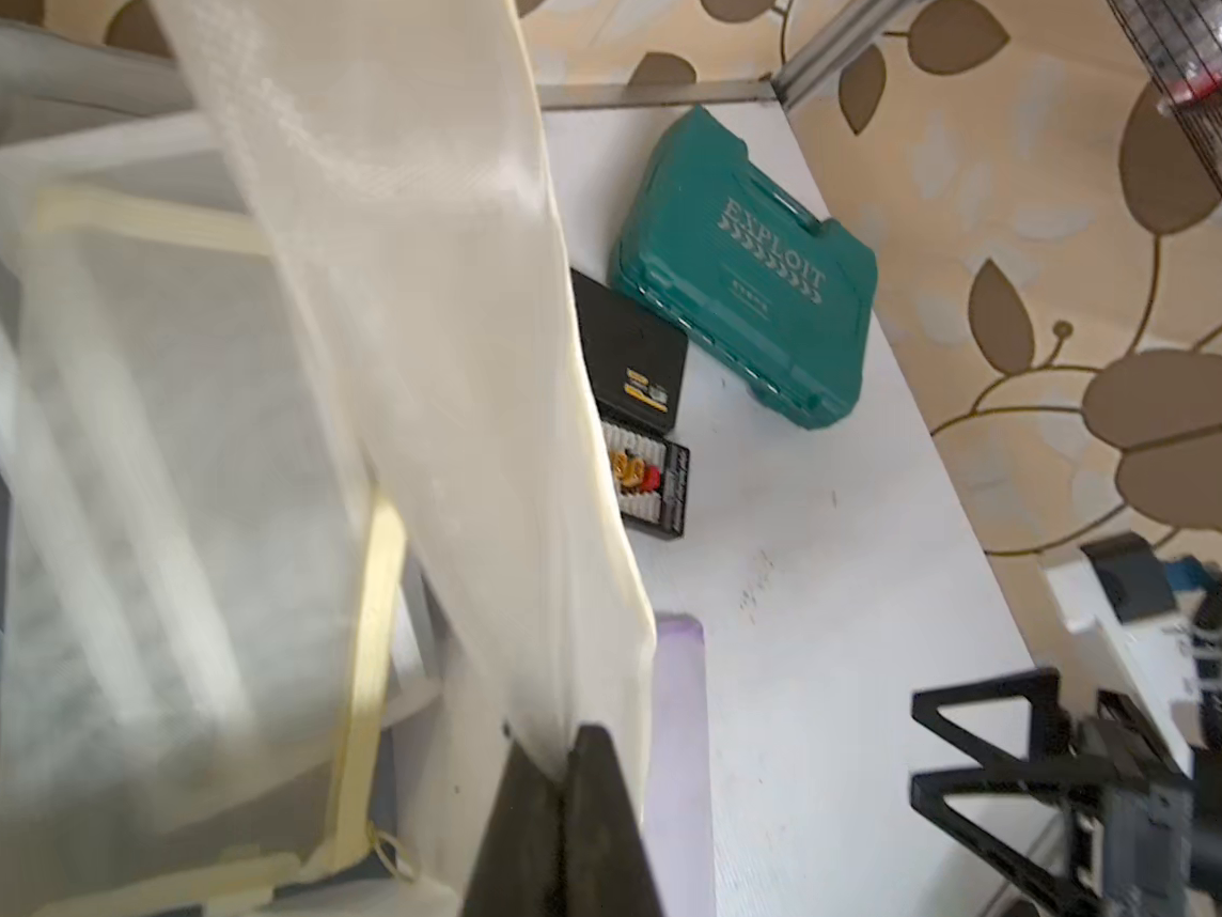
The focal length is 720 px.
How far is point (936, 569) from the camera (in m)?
0.66
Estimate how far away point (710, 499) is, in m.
0.56
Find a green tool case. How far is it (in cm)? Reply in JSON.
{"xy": [763, 277], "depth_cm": 59.8}
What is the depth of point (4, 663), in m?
0.22
